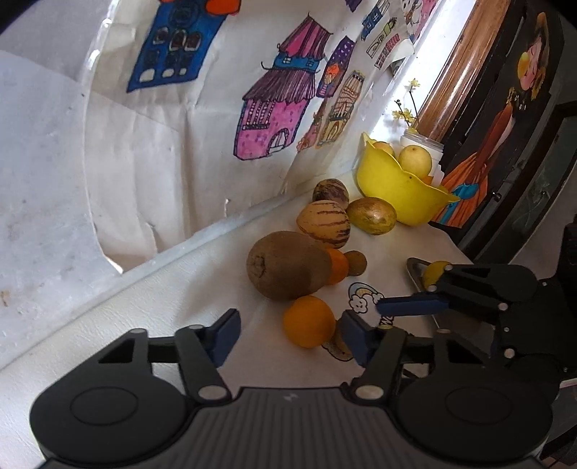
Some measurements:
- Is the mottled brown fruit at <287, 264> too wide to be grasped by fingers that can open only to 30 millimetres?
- Yes.
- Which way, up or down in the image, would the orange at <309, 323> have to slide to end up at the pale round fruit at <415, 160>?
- Up.
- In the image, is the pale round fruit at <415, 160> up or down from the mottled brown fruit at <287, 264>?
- Up.
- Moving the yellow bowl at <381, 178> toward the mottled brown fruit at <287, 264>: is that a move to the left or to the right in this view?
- Left.
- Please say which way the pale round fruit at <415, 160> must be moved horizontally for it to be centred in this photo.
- Left.
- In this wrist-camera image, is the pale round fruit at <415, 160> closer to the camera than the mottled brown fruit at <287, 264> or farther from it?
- Farther.
